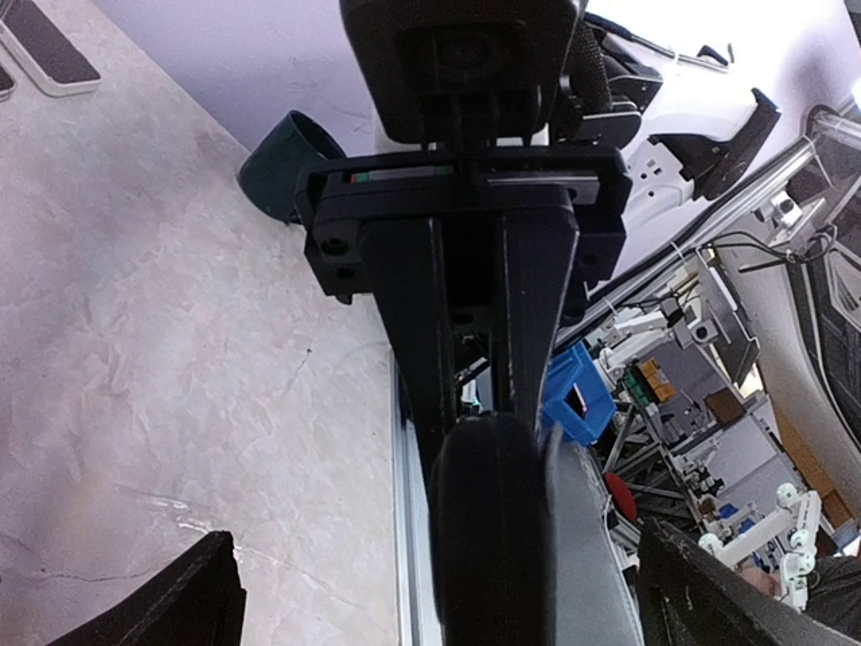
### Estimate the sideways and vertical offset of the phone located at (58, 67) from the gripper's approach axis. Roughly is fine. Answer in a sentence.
In gripper coordinates, pointing the fingers straight at the phone located at (58, 67) calls for a shift of 30 cm to the left and 16 cm up.

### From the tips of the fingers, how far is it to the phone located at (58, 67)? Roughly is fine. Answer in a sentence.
The gap between the jaw tips and the phone located at (58, 67) is about 43 cm.

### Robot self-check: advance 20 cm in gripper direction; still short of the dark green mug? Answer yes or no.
yes

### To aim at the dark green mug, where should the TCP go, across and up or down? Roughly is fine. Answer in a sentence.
In the plane at right angles to the fingers, the tool must move to align with the dark green mug by 13 cm to the left and 6 cm up.

